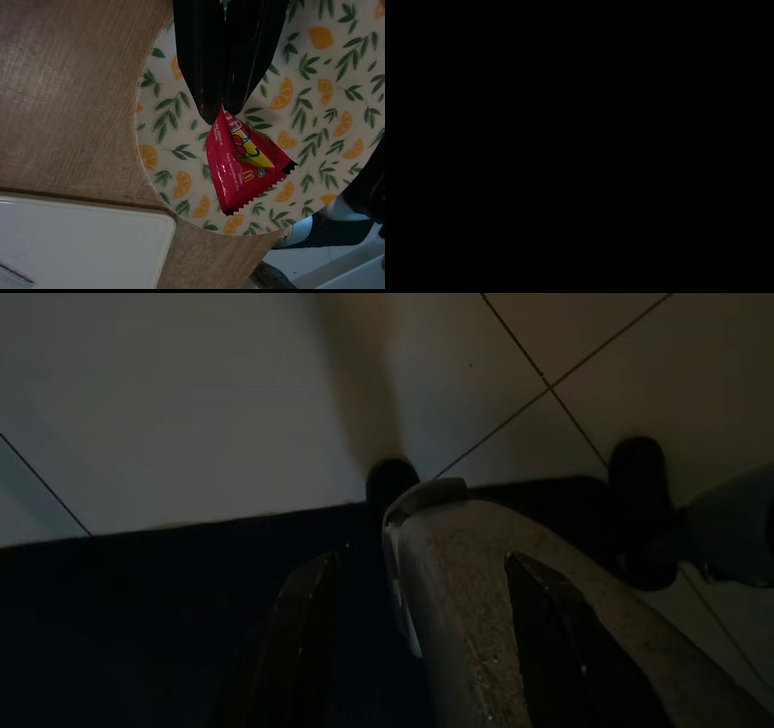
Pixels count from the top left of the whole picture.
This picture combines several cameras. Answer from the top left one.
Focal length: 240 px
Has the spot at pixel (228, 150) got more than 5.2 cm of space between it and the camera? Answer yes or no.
Yes
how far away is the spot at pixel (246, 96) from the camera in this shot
Close to 8.2 cm.
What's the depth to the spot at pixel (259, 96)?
About 14.6 cm from the camera.
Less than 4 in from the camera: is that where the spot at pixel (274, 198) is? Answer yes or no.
No
